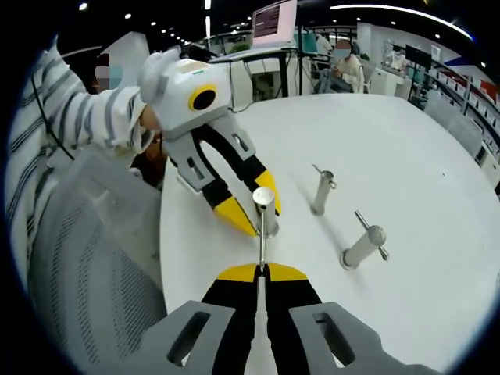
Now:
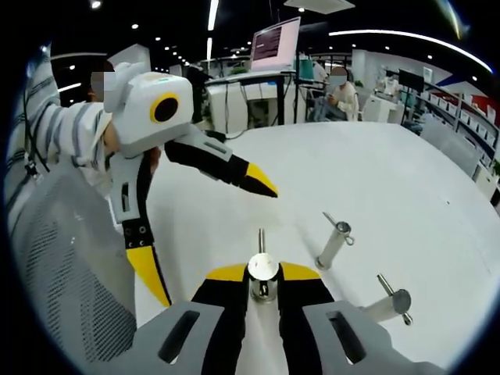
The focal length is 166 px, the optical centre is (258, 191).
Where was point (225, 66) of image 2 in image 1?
[226, 42]
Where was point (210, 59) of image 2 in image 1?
[210, 37]
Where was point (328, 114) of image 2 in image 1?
[333, 86]
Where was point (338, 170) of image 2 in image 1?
[335, 137]
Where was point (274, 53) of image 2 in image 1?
[274, 31]
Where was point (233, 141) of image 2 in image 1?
[239, 114]
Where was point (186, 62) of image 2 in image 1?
[185, 42]
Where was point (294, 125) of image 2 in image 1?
[299, 97]
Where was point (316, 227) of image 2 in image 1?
[312, 182]
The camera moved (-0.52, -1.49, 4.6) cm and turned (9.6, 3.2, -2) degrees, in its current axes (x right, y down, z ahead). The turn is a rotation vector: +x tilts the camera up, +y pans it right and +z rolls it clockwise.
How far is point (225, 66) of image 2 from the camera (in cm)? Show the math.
Match in image 1: (226, 42)
Lens distortion: too large to triangulate
Depth by eye ≈ 414.2 cm
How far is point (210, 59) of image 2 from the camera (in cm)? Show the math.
Match in image 1: (210, 37)
Lens distortion: too large to triangulate
Depth by eye ≈ 390.3 cm
